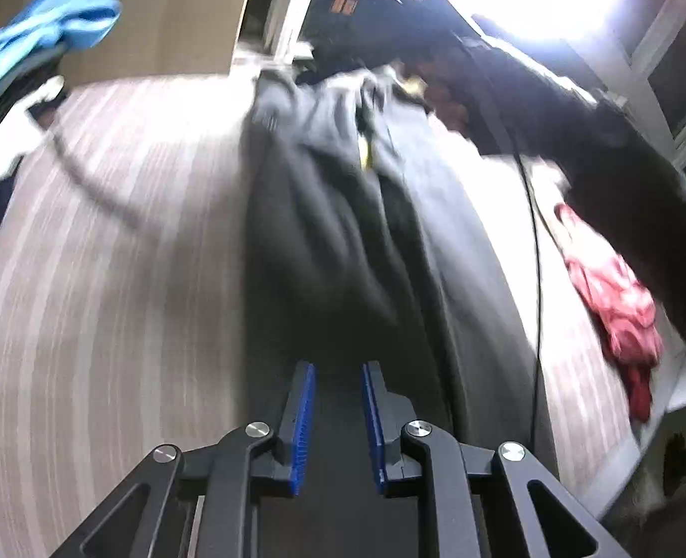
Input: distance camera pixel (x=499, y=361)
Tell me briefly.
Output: Pixel (x=499, y=361) appears at a camera distance of 204 mm.
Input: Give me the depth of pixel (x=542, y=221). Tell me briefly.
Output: Relative to the camera, pixel (x=542, y=221) sits at a depth of 380 mm.
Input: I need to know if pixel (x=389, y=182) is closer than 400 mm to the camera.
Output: Yes
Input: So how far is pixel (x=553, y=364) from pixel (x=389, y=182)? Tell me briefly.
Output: In the real scene, pixel (x=553, y=364) and pixel (x=389, y=182) are separated by 234 mm, point to point.
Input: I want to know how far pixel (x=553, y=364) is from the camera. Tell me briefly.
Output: Pixel (x=553, y=364) lies at roughly 237 mm from the camera.
